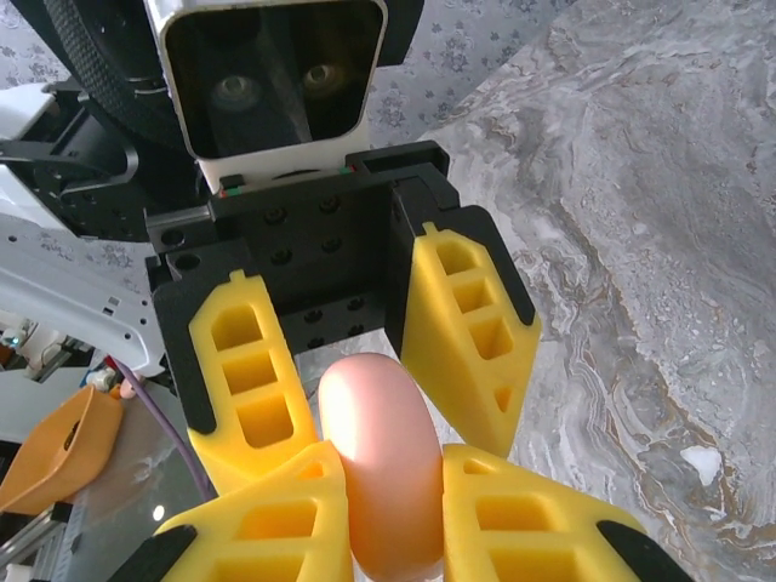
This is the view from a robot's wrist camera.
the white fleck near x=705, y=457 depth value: 26.8 cm.
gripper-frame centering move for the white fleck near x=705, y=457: 17.9 cm right, 12.8 cm down.
